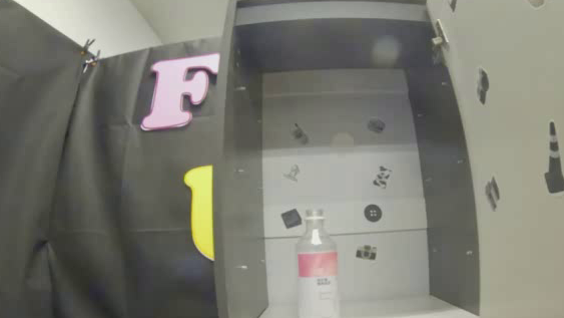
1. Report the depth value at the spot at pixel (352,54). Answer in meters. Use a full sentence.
From where the picture was taken, the spot at pixel (352,54) is about 0.71 m away.
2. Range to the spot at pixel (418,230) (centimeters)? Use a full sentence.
Seen from the camera, the spot at pixel (418,230) lies at a depth of 64 cm.
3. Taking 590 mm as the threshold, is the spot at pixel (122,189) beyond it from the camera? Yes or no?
Yes.
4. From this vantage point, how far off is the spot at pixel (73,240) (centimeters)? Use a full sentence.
In this image, the depth of the spot at pixel (73,240) is roughly 88 cm.
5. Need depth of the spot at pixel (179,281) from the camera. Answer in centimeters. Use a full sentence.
The spot at pixel (179,281) is at a depth of 83 cm.
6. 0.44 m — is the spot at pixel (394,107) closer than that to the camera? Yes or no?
No.
